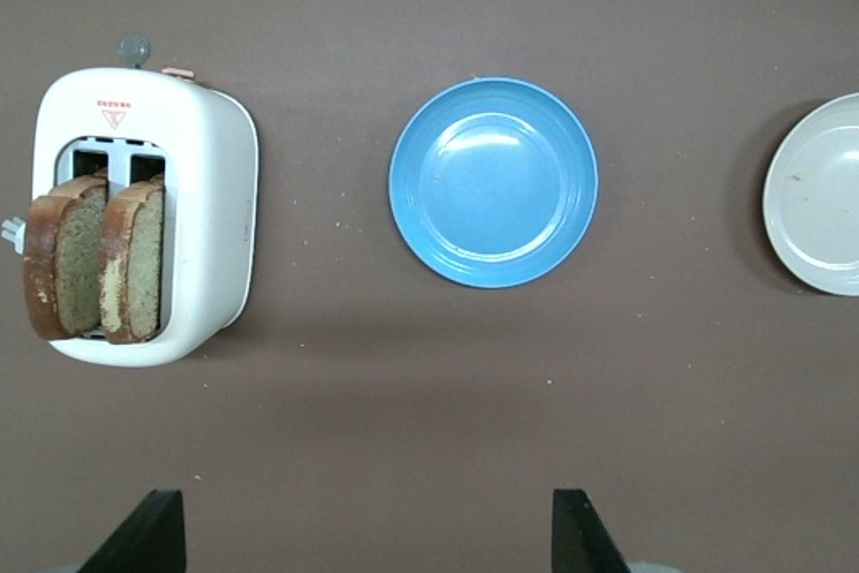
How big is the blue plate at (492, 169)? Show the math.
Actual size ≈ 19.8 cm
Opposite edges: (418, 257), (567, 108)
Apparent size = sqrt((567 - 418)^2 + (257 - 108)^2) = 211 px
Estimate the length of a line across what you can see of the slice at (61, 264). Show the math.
Actual size ≈ 10.6 cm
Opposite edges: (57, 339), (67, 181)
Apparent size = sqrt((67 - 57)^2 + (339 - 181)^2) = 158 px
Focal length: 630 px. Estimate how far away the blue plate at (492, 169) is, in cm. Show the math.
Depth = focal length * actual size / apparent size = 630 * 19.8 / 211 = 59.1 cm
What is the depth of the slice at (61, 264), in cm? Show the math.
Depth = focal length * actual size / apparent size = 630 * 10.6 / 158 = 42.3 cm
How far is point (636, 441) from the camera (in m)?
0.660
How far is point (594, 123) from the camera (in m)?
0.613
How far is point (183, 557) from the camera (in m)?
0.152
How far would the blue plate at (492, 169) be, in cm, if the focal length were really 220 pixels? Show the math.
Depth = focal length * actual size / apparent size = 220 * 19.8 / 211 = 20.6 cm
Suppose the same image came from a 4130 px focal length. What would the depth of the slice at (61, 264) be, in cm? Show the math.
Depth = focal length * actual size / apparent size = 4130 * 10.6 / 158 = 277.1 cm
